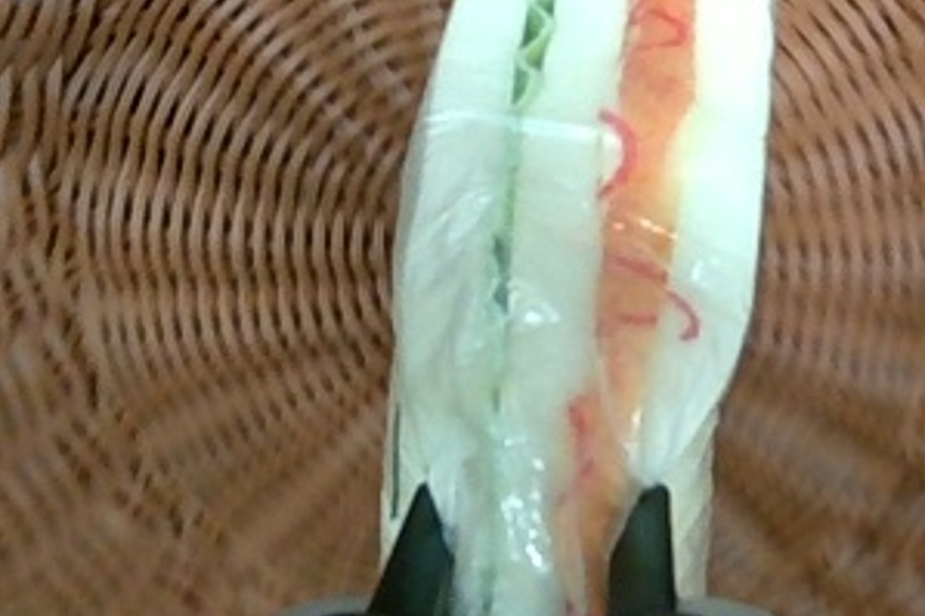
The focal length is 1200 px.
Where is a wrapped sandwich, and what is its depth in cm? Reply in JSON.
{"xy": [583, 181], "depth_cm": 16.0}
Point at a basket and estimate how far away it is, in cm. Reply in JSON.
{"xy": [44, 181], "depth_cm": 28.0}
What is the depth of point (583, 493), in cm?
14.7
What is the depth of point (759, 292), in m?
0.275
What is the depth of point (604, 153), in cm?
16.1
